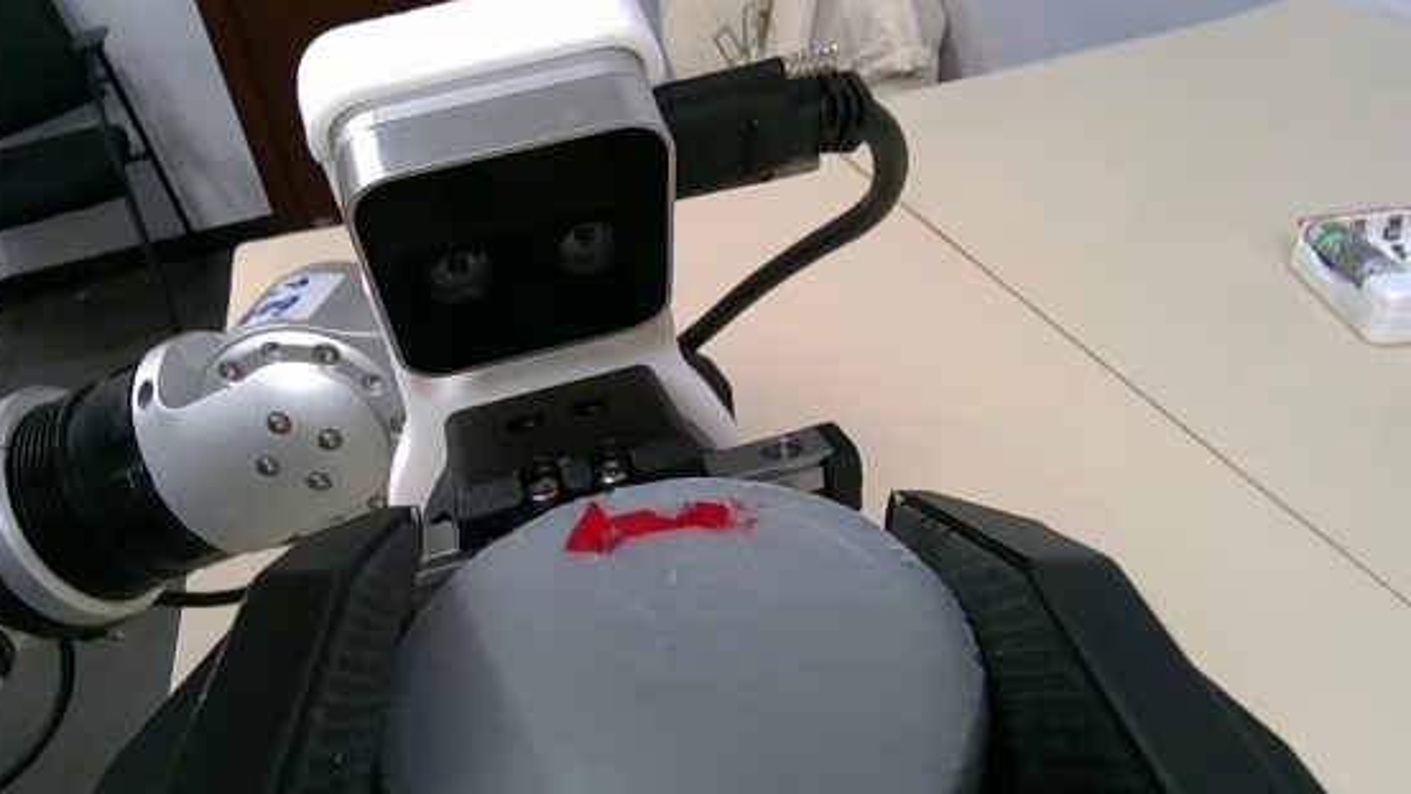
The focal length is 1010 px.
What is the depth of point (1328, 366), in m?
0.400
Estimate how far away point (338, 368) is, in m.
0.228
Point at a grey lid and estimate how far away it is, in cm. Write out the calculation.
Position in the image: (682, 754)
Endpoints: (386, 749), (981, 749)
Span in the image = 981 - 386 = 595 px
Physical span ≈ 4.4 cm
Distance = focal length * physical span / span in the image = 1010 * 4.4 / 595 = 7.5 cm
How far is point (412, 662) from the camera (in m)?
0.084
